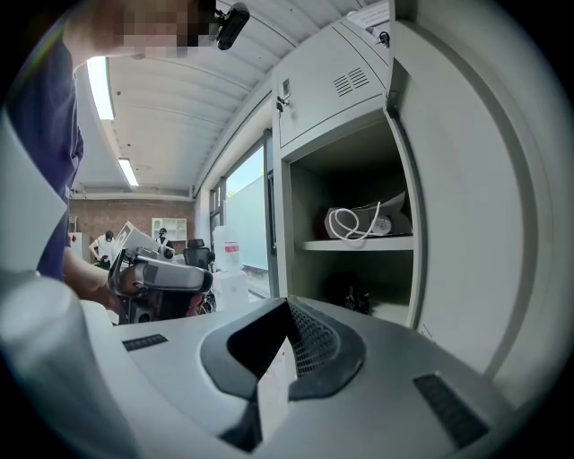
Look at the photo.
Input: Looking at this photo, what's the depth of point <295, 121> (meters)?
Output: Estimated at 0.276 m.
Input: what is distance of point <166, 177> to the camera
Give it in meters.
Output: Roughly 2.518 m.
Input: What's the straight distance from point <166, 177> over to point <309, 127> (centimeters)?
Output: My estimate is 387.4 cm.
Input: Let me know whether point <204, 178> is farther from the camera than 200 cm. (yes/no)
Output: Yes
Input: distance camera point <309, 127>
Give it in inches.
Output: Looks like 9.7 in.
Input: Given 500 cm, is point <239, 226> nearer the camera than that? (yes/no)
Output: Yes
